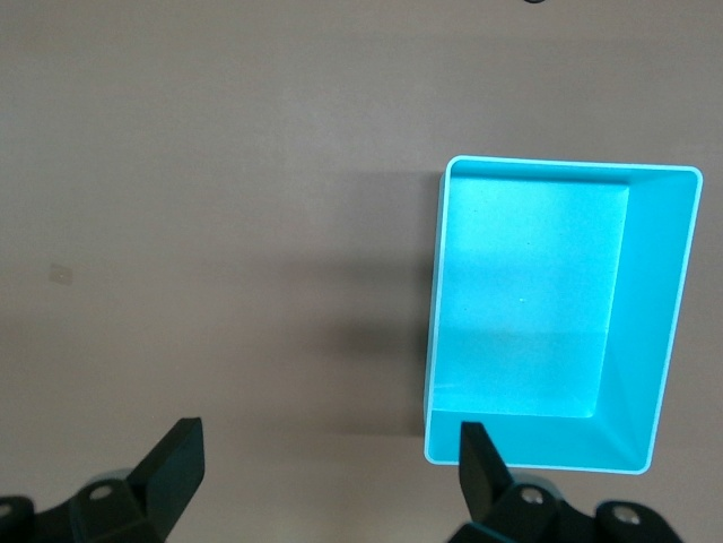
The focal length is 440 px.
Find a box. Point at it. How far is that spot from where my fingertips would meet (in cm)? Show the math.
Where the fingertips would meet: at (335, 432), depth ≈ 16.4 cm
Box: at (560, 263), depth ≈ 52.6 cm
Forward = object depth - fingertip depth = 52.6 - 16.4 = 36.2 cm
Right of the fingertips ≈ 24.8 cm
Down from the fingertips ≈ -7.2 cm
Straight-line distance = √(forward² + right² + down²) = √(36.2² + 24.8² + (-7.2)²) = 44.5 cm
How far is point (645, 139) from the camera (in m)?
0.50
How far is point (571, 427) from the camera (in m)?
0.54
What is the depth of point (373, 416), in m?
0.57
